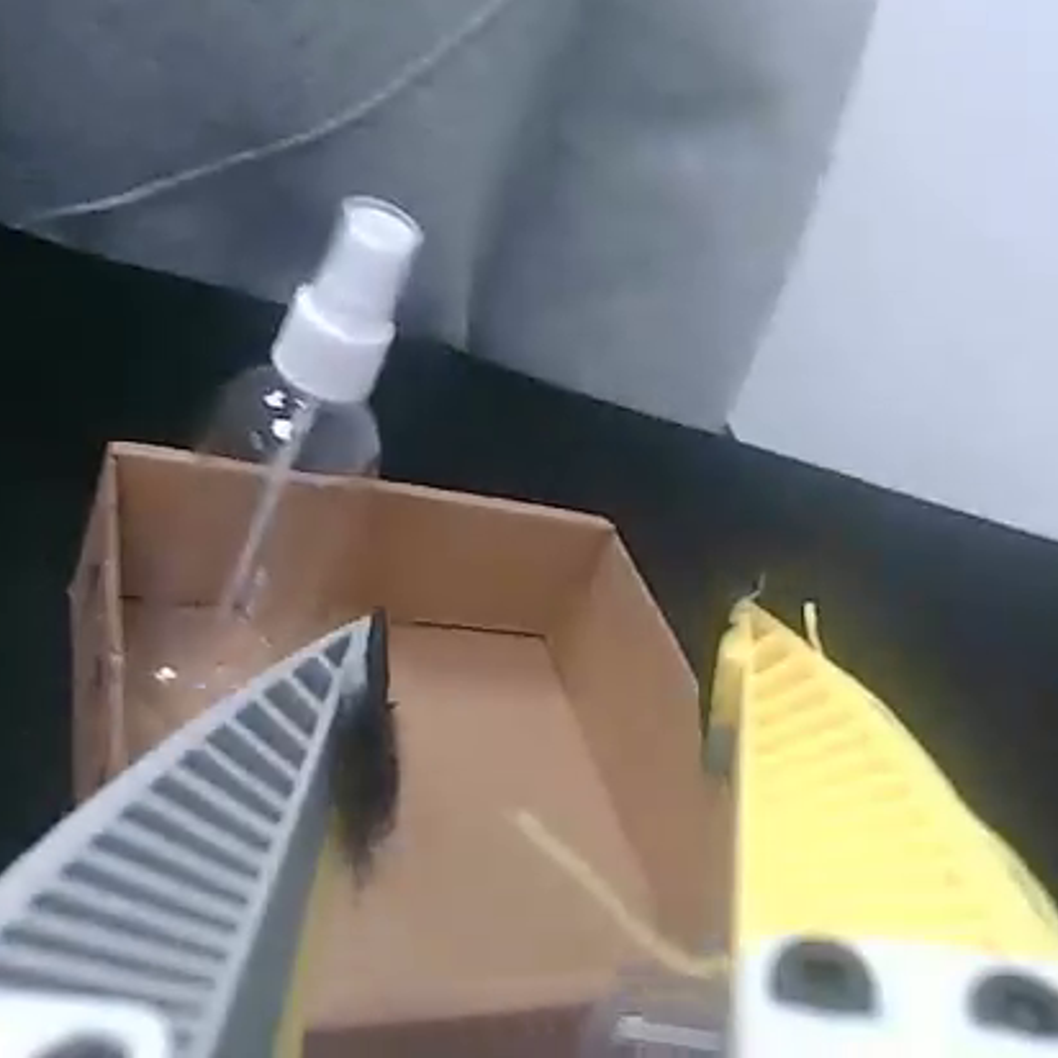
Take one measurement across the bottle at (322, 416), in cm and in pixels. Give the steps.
Real size ≈ 3.7 cm
Endpoints: (249, 371), (377, 451)
Apparent size = √((377 - 249)² + (451 - 371)²) = 151 px
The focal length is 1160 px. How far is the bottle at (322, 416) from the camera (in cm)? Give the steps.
Distance from the camera = focal length · real size / apparent size = 1160 · 3.7 / 151 = 28.4 cm
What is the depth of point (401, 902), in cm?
29.3
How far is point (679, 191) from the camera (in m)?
0.519
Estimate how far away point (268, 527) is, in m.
0.298
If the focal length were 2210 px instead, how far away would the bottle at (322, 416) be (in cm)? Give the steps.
Distance from the camera = focal length · real size / apparent size = 2210 · 3.7 / 151 = 54.2 cm
